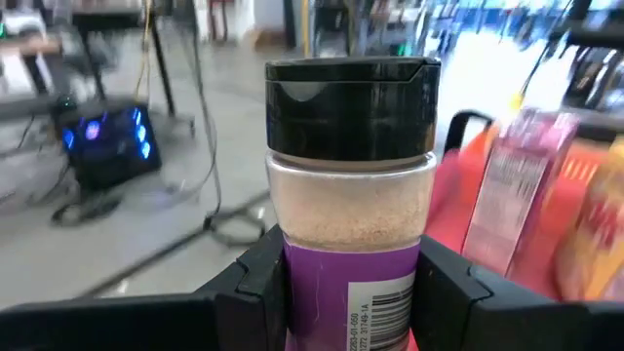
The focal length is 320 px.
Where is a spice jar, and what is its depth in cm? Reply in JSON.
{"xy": [352, 105], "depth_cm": 6.4}
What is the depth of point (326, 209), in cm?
7.0
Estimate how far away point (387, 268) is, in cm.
7.4
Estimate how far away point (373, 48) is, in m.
4.260
